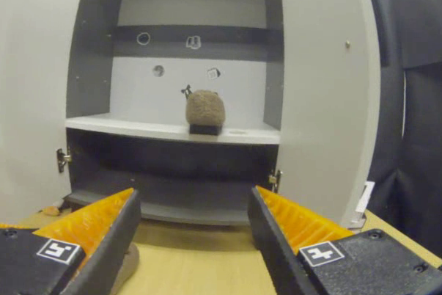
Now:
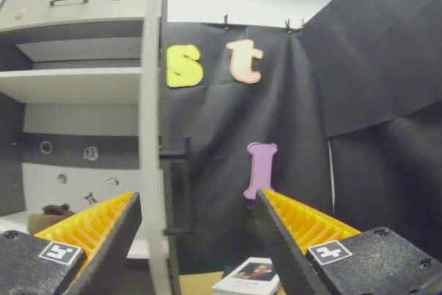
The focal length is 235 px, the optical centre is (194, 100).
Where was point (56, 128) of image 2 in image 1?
[160, 21]
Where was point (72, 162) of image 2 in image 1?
[171, 53]
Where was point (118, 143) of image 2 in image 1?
[223, 34]
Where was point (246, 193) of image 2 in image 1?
hidden
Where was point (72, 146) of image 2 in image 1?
[171, 38]
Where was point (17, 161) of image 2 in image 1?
[108, 55]
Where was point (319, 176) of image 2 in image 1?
[393, 106]
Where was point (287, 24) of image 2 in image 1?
out of view
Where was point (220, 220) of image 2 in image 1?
hidden
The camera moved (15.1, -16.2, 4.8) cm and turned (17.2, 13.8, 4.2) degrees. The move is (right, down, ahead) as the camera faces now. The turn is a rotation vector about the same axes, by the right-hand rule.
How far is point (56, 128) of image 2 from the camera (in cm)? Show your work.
Match in image 1: (160, 21)
Lens distortion: too large to triangulate
Depth ≈ 66.9 cm
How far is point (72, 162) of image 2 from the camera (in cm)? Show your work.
Match in image 1: (171, 53)
Lens distortion: too large to triangulate
Depth ≈ 64.2 cm
